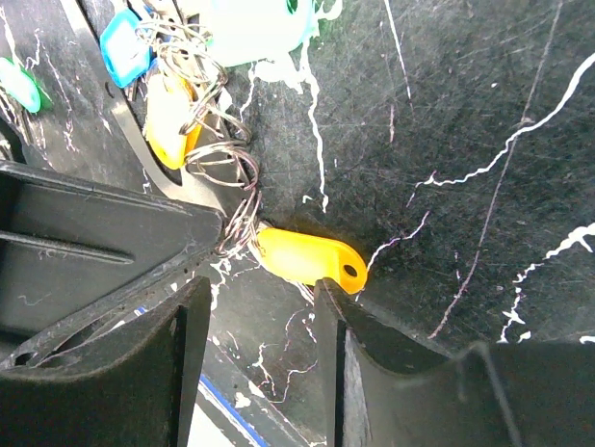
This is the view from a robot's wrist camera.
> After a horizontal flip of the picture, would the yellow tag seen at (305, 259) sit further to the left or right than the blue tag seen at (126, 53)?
Left
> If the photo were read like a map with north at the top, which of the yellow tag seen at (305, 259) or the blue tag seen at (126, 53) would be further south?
The yellow tag
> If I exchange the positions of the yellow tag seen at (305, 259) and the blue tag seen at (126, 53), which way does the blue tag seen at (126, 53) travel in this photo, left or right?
Right
